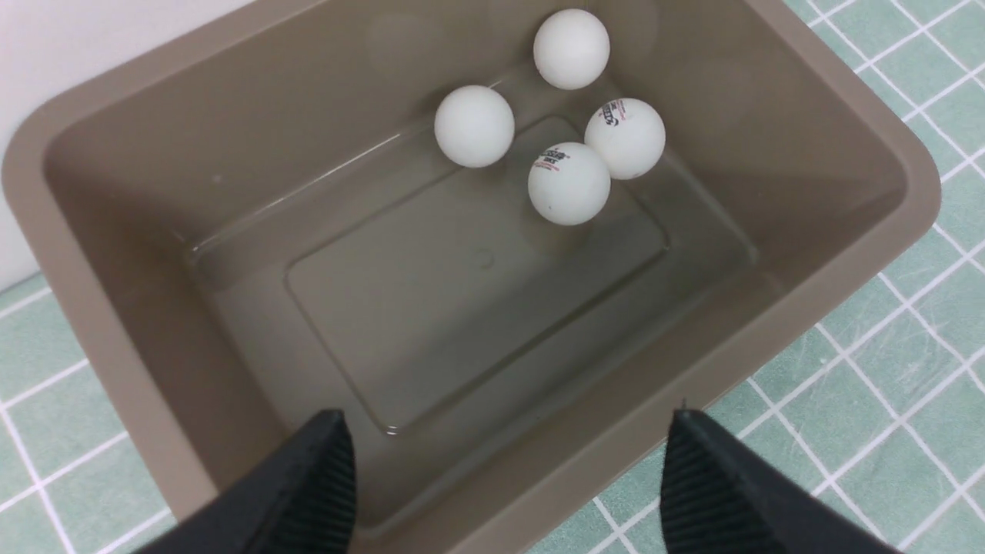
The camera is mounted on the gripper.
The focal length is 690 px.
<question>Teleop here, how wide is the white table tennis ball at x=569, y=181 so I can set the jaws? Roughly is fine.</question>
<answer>0.04 metres</answer>
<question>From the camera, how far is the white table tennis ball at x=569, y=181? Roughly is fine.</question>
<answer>0.32 metres</answer>
